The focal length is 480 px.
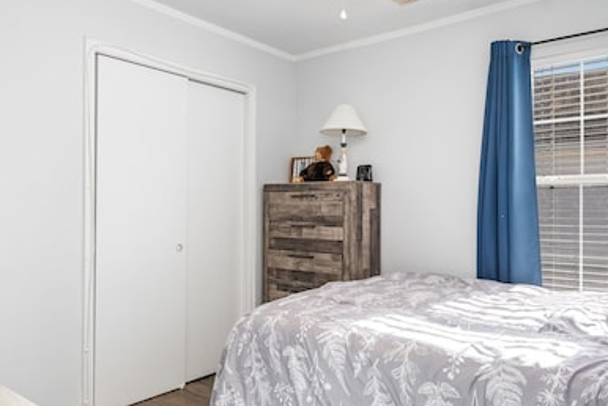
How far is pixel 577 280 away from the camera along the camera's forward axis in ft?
9.60

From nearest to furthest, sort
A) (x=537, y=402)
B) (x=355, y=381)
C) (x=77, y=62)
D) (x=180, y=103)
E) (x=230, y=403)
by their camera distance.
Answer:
1. (x=537, y=402)
2. (x=355, y=381)
3. (x=230, y=403)
4. (x=77, y=62)
5. (x=180, y=103)

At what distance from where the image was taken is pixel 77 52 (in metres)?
2.86

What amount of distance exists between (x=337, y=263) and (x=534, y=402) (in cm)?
211

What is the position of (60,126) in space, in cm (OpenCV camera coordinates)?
(-138, -43, 278)

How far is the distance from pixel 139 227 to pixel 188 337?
942 millimetres

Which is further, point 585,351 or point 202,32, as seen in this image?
point 202,32

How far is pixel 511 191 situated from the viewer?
2984mm

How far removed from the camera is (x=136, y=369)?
3.15 metres

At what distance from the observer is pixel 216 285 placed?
3763 millimetres

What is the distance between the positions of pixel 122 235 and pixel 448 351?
2.19m

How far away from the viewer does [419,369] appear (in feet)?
5.50

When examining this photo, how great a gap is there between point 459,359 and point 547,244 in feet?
5.91

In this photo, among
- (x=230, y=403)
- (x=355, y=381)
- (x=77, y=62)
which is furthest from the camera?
(x=77, y=62)

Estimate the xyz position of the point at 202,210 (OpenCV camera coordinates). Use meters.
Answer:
(-0.76, 0.05, 3.65)

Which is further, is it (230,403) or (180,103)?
(180,103)

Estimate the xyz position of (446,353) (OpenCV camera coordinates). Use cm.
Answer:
(51, 53, 166)

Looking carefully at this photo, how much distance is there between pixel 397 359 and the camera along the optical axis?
1734mm

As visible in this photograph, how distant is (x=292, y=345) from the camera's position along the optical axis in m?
2.03

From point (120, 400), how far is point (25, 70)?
2033 mm

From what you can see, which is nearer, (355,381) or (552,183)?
(355,381)

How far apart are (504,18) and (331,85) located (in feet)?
4.94

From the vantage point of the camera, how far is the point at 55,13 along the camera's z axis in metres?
2.76
